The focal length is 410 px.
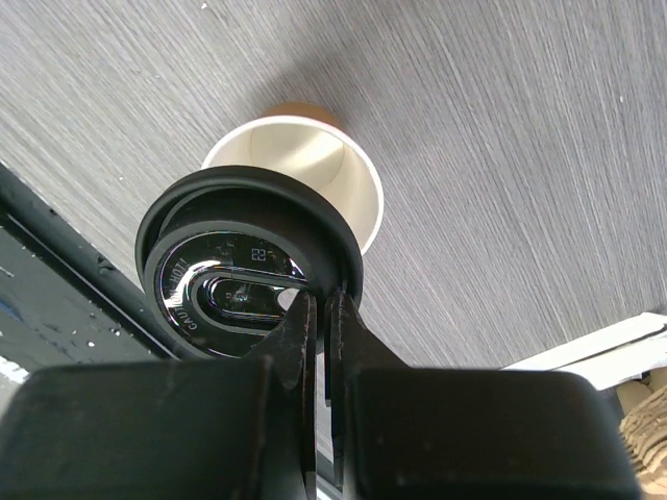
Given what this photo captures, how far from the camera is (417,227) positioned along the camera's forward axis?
0.31 metres

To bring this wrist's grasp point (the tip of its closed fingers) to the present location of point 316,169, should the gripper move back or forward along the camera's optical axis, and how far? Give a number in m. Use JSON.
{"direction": "forward", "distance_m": 0.132}

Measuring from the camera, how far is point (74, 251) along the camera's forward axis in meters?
0.32

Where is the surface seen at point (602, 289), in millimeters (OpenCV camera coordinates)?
(233, 34, 352)

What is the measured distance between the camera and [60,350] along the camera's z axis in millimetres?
355

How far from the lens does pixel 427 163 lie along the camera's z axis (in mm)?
283

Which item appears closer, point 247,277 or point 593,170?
point 247,277

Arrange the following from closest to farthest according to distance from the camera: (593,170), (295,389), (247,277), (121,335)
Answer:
(295,389) → (247,277) → (593,170) → (121,335)

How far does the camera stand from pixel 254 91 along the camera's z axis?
25.2cm

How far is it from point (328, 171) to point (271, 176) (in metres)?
0.15

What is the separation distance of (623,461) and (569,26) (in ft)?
0.93

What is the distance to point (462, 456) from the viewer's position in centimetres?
3.0

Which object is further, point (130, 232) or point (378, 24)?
point (130, 232)

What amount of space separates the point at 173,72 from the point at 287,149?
8.2cm

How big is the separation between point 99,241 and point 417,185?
0.780 ft

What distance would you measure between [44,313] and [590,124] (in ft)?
1.45

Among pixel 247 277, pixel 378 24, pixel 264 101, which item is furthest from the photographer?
pixel 264 101

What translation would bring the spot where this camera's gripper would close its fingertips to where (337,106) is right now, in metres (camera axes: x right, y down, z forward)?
(0.004, -0.109, 0.110)

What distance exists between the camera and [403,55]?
0.804 feet

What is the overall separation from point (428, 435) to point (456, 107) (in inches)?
10.42

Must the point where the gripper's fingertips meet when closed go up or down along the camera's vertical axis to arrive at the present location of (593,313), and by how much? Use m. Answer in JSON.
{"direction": "down", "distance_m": 0.040}

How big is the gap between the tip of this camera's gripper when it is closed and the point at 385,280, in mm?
191

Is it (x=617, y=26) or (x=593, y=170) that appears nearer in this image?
(x=617, y=26)

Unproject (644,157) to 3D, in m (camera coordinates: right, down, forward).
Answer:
(0.221, -0.066, 0.288)

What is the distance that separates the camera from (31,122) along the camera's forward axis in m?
0.26

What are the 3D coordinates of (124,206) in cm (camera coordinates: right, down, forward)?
(-15.0, -3.1, 28.9)

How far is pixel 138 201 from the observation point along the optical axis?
287mm
